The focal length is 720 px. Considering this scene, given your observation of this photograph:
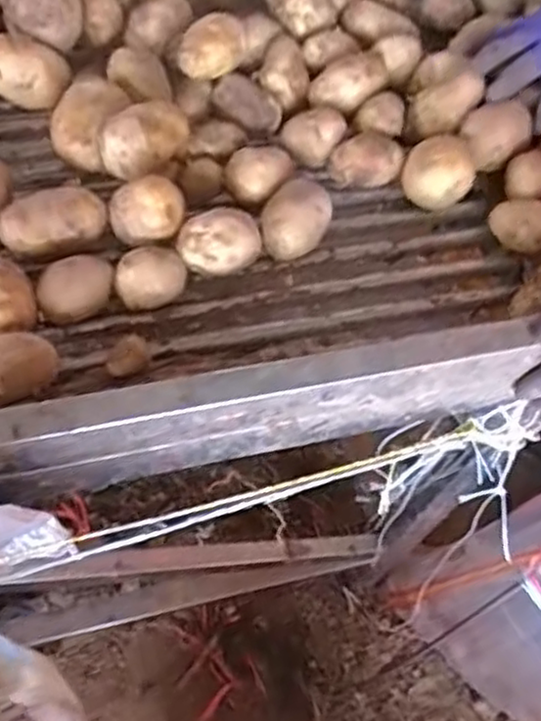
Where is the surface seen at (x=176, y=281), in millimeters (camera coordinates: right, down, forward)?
(-72, -60, 552)

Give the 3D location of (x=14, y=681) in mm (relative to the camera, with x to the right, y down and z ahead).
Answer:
(-120, 150, 330)

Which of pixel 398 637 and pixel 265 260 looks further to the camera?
pixel 398 637

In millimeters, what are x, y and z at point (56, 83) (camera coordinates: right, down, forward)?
(-197, -254, 669)

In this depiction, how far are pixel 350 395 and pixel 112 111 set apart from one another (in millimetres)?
312

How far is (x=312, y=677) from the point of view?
1134 millimetres

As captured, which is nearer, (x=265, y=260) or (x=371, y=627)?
(x=265, y=260)

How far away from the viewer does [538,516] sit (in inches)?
34.77

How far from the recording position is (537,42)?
0.663 meters

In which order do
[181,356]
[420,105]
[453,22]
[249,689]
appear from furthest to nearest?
[249,689] → [453,22] → [420,105] → [181,356]

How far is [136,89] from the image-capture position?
0.665 m

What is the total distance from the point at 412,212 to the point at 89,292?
11.83 inches

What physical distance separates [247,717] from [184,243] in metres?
0.860

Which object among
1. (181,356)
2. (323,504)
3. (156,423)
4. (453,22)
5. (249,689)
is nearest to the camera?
(156,423)

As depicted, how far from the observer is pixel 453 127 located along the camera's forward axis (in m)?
0.657

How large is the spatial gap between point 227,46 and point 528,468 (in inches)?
39.27

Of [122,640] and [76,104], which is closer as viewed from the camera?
[76,104]

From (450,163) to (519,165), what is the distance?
0.215ft

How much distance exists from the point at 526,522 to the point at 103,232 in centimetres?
62.7

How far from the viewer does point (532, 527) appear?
34.35 inches

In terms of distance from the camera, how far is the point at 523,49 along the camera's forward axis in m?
0.661

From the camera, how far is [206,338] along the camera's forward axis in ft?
1.871

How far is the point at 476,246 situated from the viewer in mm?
651
